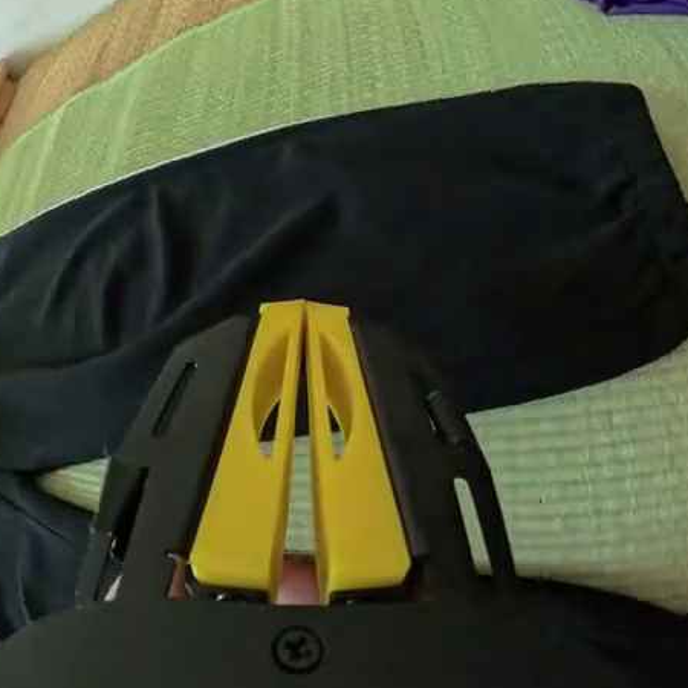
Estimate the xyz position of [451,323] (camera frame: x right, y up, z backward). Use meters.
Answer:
(0.068, 0.012, -0.265)

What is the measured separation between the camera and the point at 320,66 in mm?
376

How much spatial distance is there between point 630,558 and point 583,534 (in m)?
0.03

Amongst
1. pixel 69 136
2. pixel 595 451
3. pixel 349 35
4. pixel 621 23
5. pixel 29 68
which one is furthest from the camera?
pixel 29 68

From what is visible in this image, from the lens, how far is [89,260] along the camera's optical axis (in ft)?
1.34

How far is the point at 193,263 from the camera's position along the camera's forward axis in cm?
35.5

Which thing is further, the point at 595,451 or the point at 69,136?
the point at 69,136

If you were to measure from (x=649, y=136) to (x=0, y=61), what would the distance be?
1.27 m

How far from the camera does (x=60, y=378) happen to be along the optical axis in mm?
377

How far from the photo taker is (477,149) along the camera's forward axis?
29.2 centimetres

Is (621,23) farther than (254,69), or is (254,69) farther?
(254,69)

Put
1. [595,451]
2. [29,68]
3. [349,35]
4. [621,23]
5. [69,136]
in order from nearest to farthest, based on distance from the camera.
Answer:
[595,451]
[621,23]
[349,35]
[69,136]
[29,68]

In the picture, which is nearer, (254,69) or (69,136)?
(254,69)

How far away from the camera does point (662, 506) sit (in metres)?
0.20

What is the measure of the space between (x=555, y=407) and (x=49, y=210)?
0.62 meters

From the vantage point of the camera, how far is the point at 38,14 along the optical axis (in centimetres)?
63.1

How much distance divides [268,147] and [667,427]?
377mm

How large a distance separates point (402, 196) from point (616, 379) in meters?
0.19

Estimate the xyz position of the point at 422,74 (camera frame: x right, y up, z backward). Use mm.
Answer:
(74, 235, -331)

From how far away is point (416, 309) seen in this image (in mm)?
276

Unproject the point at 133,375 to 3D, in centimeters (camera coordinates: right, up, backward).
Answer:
(-18.1, -2.9, -34.3)

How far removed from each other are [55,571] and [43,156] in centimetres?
60.8

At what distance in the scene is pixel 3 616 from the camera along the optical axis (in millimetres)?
322
